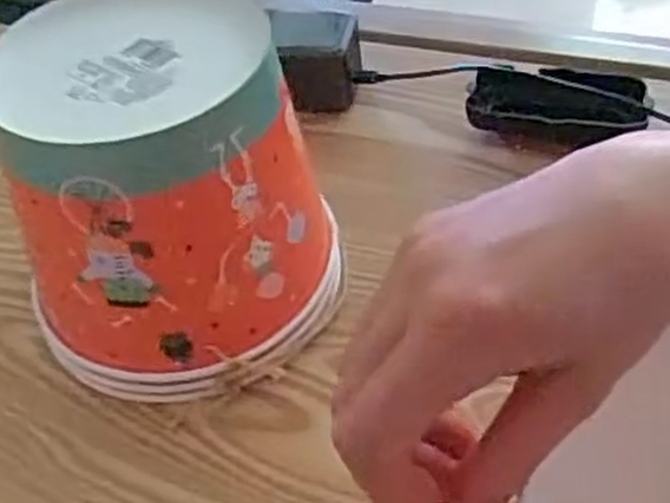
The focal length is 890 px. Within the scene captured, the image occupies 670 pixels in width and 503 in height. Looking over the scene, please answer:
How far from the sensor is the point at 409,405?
22.6 cm

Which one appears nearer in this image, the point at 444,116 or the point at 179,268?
the point at 179,268

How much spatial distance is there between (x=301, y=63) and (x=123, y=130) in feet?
0.78

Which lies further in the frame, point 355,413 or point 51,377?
point 51,377

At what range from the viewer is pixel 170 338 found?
16.55 inches

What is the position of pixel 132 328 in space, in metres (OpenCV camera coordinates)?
(-0.093, 0.035, 0.417)

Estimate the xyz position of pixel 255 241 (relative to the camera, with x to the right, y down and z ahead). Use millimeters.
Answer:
(-36, -5, 410)

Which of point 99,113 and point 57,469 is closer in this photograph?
point 99,113

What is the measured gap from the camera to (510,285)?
0.735ft

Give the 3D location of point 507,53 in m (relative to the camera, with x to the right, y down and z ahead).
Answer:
(0.123, -0.141, 0.621)

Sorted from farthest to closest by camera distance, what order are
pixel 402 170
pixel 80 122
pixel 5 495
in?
pixel 402 170 > pixel 5 495 > pixel 80 122

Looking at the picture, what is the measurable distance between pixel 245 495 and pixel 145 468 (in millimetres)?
50

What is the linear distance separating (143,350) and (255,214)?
87 mm

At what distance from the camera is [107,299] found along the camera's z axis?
1.335 feet

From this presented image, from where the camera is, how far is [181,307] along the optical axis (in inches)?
16.11

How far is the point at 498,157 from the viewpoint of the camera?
548mm

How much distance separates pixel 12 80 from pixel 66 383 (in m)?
0.16

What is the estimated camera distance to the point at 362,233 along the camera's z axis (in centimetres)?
51.8

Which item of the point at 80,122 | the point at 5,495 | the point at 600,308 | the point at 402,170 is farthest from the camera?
the point at 402,170

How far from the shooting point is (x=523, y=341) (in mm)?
224

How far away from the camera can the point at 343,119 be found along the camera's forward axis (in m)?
0.59

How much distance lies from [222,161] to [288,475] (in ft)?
0.48

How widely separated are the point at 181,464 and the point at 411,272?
0.735 feet
